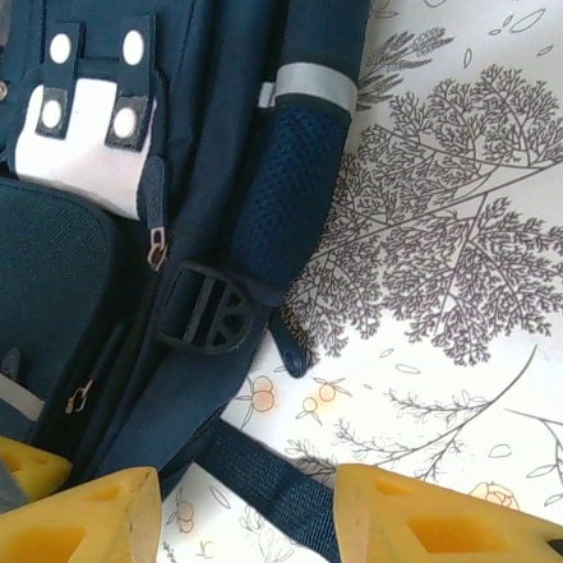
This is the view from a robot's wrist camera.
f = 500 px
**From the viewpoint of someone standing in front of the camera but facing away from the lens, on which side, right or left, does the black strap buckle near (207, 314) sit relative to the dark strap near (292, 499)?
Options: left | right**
left

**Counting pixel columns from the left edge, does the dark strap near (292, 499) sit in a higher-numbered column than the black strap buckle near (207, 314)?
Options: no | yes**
yes

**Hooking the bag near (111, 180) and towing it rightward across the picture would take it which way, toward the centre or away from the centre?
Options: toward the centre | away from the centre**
toward the centre

